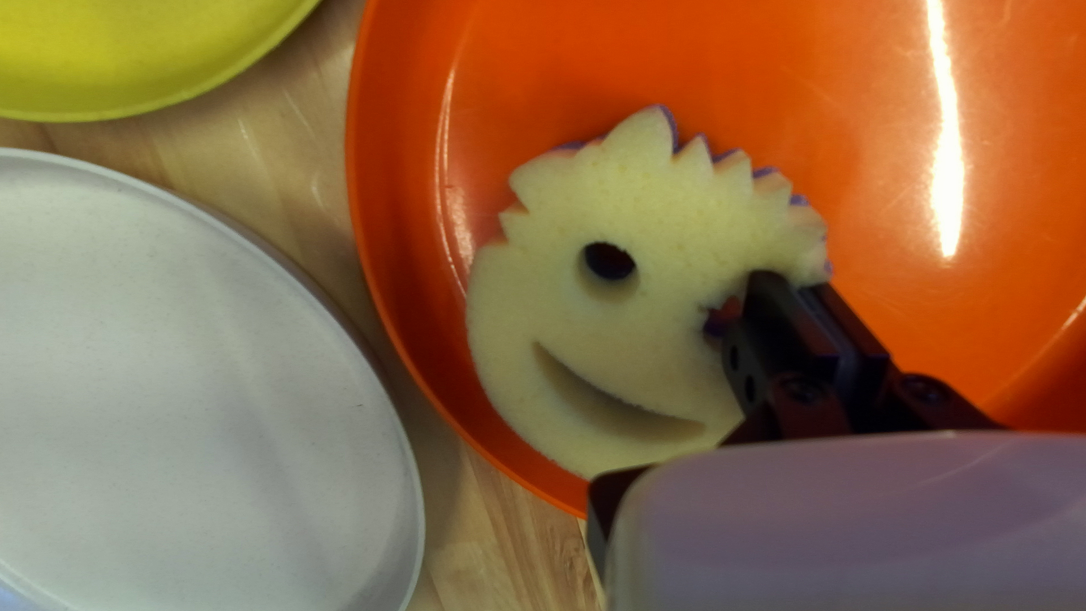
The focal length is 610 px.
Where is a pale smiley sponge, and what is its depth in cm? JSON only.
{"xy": [642, 226], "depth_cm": 15.1}
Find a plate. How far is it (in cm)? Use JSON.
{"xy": [906, 102], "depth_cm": 17.3}
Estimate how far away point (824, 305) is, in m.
0.134
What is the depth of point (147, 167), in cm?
20.5
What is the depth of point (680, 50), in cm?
17.3
